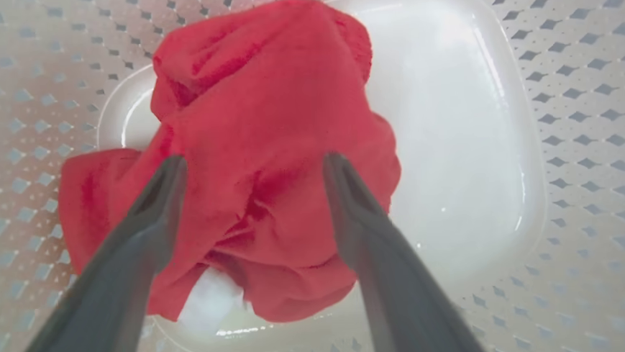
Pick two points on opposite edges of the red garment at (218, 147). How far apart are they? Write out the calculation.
True span ≈ 13.4 cm
Edge pixels: (188, 26), (262, 317)
Apparent span = √((262 − 188)² + (317 − 26)²) = 300 px
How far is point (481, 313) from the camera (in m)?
0.200
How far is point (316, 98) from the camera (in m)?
0.139
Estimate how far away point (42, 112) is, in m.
0.156
